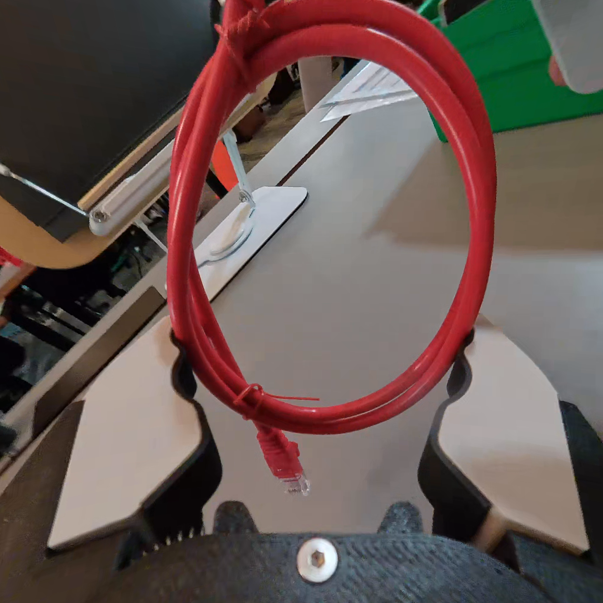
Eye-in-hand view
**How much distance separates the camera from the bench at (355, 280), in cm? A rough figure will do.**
29

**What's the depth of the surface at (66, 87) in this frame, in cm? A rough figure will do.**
33

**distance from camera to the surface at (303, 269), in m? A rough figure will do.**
0.35

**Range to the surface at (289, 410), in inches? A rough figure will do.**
5

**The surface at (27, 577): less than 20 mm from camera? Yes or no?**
No

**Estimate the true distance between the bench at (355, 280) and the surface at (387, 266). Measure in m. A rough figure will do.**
0.03

